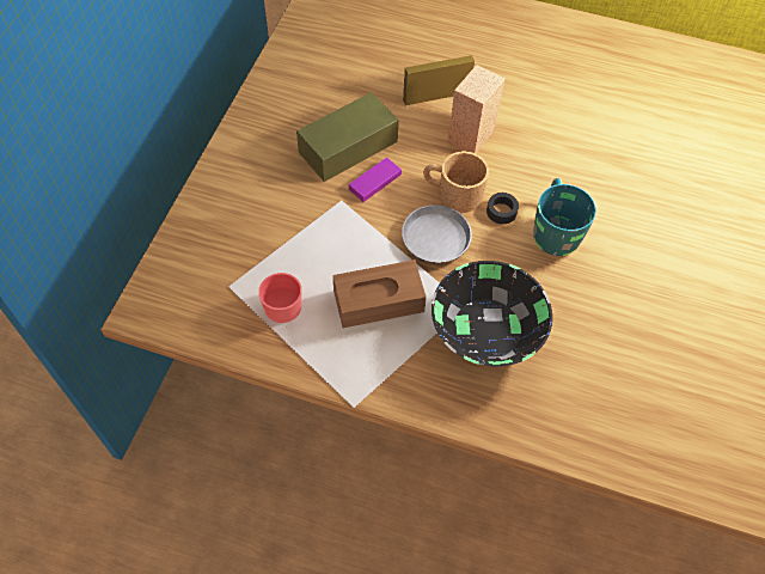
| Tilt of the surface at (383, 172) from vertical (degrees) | 89 degrees |
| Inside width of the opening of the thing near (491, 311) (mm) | 162 millimetres |
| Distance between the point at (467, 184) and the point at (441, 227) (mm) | 94 millimetres |
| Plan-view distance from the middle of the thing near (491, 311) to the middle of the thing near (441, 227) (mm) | 174 millimetres |
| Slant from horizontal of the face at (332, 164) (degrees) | 90 degrees |
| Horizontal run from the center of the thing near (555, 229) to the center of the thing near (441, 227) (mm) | 189 millimetres |
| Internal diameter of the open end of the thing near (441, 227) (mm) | 103 millimetres |
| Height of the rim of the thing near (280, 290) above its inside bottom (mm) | 36 millimetres |
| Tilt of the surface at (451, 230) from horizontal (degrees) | 0 degrees |
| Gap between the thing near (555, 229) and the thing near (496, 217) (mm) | 31 millimetres |
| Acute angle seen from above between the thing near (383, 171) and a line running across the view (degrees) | 43 degrees |
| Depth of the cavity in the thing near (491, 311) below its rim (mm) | 49 millimetres |
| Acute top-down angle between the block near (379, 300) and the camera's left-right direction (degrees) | 13 degrees |
